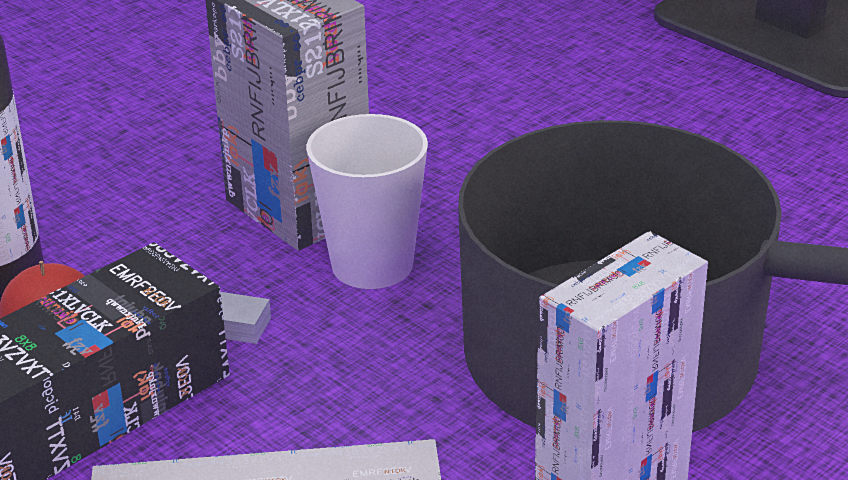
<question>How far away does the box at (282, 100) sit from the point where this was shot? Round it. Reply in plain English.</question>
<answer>The camera is 114 centimeters from the box at (282, 100).</answer>
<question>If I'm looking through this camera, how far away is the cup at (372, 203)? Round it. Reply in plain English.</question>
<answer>112 centimeters, roughly.</answer>
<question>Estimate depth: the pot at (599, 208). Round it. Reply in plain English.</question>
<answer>Somewhere near 116 centimeters.</answer>
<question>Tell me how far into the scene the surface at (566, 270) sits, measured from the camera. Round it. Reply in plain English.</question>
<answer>Depth: 118 centimeters.</answer>
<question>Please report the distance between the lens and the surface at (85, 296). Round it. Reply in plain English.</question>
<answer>104 centimeters.</answer>
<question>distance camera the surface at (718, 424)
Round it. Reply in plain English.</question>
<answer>Somewhere near 104 centimeters.</answer>
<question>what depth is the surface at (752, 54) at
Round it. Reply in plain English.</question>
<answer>Roughly 142 centimeters from the viewpoint.</answer>
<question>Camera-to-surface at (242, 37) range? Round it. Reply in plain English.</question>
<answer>Somewhere near 115 centimeters.</answer>
